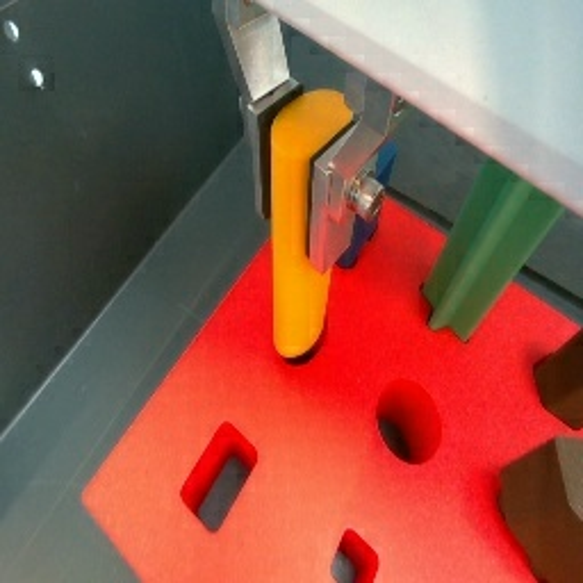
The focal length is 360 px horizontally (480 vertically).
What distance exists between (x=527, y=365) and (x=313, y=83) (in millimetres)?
255

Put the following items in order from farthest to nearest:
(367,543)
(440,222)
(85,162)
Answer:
1. (440,222)
2. (85,162)
3. (367,543)

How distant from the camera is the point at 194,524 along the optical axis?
0.544 feet

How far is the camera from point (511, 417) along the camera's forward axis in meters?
0.195

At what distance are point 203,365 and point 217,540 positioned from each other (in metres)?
0.068

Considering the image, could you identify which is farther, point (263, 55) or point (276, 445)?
point (276, 445)

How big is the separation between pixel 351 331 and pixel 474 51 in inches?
6.35

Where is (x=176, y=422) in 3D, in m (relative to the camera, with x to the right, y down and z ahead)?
(-0.057, 0.052, 0.186)

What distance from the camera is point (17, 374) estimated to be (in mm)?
226

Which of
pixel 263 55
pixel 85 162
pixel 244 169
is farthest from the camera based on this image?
pixel 244 169

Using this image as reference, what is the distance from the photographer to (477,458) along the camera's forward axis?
0.605 ft

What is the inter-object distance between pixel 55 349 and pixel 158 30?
0.608 feet

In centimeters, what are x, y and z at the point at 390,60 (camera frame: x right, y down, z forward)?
(2.1, -3.5, 7.1)

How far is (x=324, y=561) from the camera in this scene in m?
0.162

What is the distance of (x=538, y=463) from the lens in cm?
14.7

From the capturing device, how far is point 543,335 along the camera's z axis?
0.717ft

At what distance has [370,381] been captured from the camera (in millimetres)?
201

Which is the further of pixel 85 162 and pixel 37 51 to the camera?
pixel 85 162

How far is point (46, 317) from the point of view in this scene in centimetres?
23.5

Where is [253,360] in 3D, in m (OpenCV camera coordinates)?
(-0.018, 0.030, 0.203)

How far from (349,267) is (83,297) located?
18.9 cm

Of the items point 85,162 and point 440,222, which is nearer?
point 85,162

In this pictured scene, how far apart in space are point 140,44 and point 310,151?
0.635 ft
